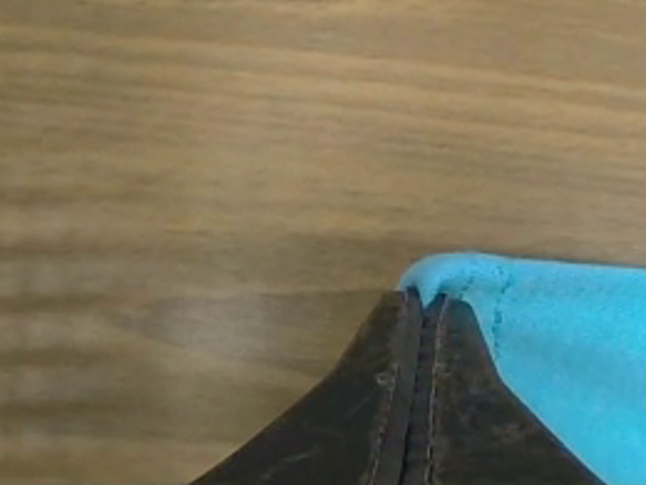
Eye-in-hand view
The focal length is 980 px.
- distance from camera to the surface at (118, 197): 20.4 cm
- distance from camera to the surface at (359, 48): 20.5 cm
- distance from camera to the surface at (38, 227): 20.3 cm
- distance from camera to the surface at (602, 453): 19.6 cm
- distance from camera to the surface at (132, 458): 20.2 cm
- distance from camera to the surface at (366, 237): 20.3 cm
